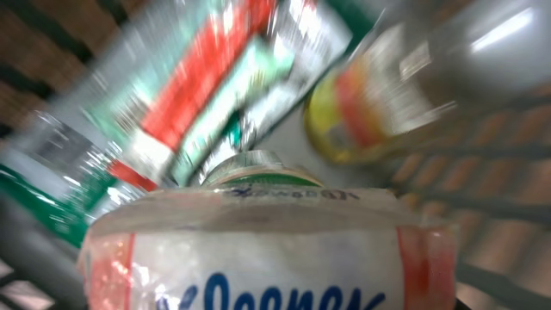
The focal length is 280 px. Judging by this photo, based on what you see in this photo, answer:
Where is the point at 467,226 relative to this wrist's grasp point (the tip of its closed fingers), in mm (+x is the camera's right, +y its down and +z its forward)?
(98, 2, 45)

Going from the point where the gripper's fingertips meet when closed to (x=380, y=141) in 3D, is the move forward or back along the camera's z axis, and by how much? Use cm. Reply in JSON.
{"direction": "forward", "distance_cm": 3.8}

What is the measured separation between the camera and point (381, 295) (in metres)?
0.04

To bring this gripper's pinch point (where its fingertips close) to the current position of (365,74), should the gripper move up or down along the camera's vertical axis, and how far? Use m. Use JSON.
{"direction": "up", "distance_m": 0.069}

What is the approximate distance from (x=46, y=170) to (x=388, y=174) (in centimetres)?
24.8

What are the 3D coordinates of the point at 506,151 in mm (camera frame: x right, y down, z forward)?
(126, -2, 151)

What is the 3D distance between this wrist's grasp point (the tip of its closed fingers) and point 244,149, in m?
0.12

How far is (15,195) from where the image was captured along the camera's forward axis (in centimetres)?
18.5

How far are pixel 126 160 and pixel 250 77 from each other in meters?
0.10

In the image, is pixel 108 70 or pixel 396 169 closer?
pixel 108 70

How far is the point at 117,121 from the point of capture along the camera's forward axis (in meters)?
0.18

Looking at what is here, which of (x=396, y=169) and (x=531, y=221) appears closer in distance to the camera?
(x=531, y=221)

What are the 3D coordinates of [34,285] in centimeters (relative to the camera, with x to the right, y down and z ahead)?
(-16.1, 8.6, 18.4)

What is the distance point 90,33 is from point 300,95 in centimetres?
14.4

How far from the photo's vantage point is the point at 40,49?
0.16 m

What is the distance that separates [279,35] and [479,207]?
16.6 cm

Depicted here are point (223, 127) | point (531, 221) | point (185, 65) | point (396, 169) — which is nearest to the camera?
point (531, 221)

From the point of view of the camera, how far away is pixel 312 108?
0.19 meters

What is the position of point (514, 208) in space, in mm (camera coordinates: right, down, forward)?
(110, 25, 128)

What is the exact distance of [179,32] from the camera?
0.19 m

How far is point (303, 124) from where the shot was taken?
0.711 feet

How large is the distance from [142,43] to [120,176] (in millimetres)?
93

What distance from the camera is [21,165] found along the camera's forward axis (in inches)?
7.10

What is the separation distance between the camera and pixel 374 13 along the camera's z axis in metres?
0.23

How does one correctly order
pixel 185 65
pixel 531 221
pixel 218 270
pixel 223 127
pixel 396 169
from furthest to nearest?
pixel 396 169 → pixel 223 127 → pixel 185 65 → pixel 531 221 → pixel 218 270

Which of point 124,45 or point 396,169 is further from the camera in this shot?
point 396,169
